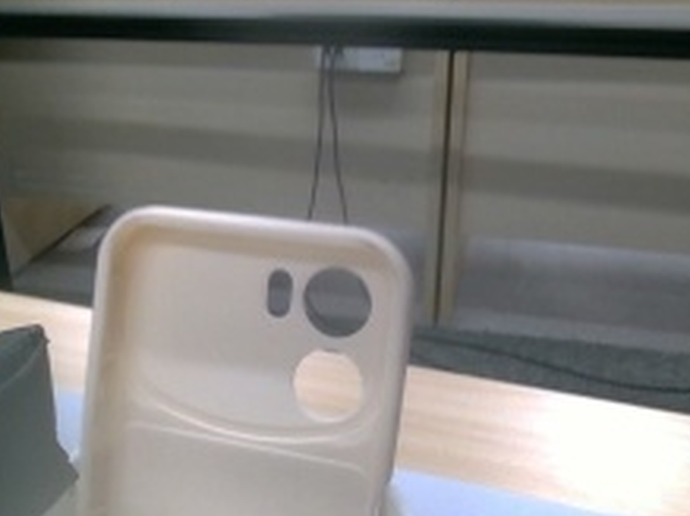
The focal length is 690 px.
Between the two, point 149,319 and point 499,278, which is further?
point 499,278

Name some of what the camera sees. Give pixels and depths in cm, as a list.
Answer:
- case (237, 479): 17.9 cm

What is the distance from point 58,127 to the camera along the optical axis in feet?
5.22

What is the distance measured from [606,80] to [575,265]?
51.7 centimetres

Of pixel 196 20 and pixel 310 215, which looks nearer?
pixel 196 20

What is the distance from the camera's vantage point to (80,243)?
1.98m

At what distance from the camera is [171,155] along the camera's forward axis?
5.083ft

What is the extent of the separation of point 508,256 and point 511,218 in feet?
0.94

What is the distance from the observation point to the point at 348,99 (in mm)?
1384

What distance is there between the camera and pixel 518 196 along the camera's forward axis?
140.1cm

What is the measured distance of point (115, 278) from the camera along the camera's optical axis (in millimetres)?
176

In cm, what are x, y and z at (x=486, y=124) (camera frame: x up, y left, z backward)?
(25.6, -27.2, -135.1)

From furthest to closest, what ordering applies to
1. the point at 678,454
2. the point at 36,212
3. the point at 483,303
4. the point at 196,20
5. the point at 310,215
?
the point at 36,212 > the point at 483,303 > the point at 310,215 > the point at 196,20 > the point at 678,454

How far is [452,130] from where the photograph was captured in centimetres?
136.8

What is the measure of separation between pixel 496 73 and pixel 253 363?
1223 mm

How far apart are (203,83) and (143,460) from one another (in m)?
1.35

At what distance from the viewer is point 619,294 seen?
5.245ft

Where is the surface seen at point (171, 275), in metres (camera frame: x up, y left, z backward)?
(-0.005, 0.046, -0.180)
